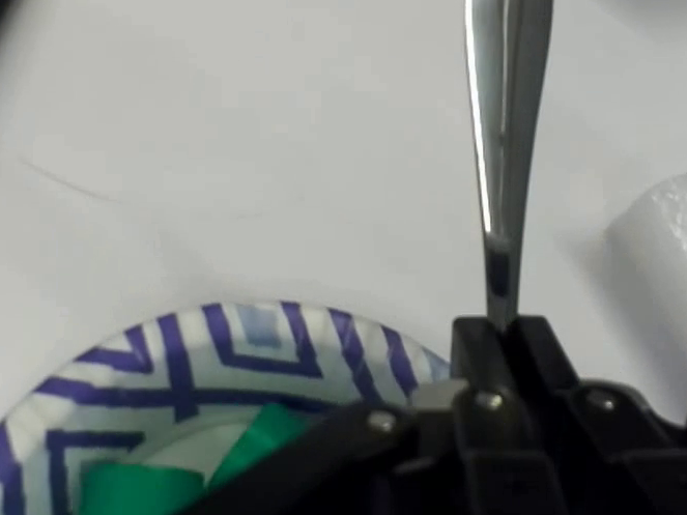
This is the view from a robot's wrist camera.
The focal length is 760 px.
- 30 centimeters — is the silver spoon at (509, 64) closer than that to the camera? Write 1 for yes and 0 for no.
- 1
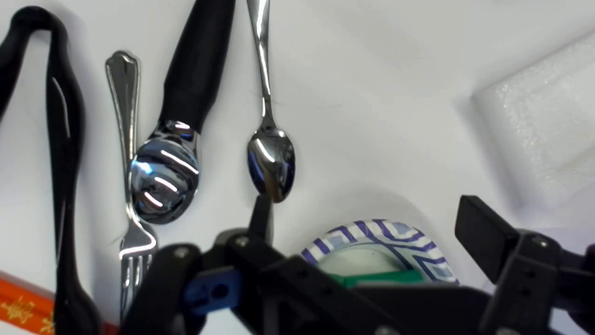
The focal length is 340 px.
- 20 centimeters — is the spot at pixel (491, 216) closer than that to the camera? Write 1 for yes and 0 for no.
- 1
